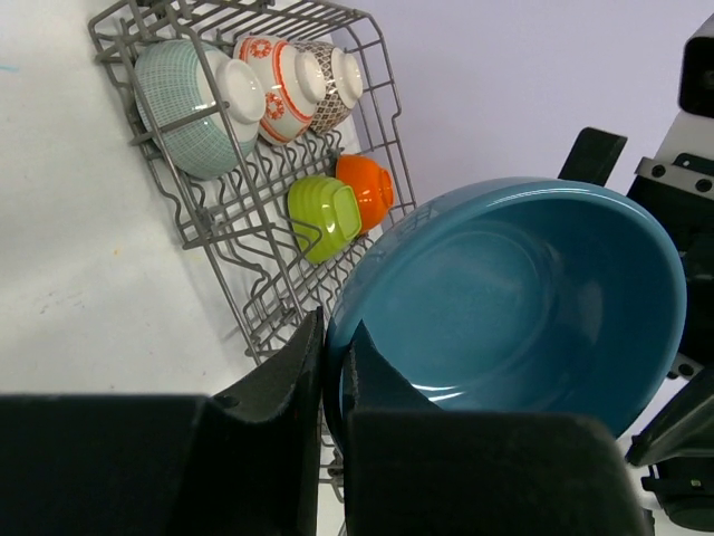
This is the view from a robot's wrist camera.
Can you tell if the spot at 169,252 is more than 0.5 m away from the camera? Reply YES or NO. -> NO
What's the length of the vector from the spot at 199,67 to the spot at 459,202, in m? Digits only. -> 0.280
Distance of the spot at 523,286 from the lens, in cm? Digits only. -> 16.3
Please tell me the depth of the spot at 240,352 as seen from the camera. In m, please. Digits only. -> 0.398
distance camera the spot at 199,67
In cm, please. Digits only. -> 31.7
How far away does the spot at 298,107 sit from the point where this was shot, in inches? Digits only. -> 17.4
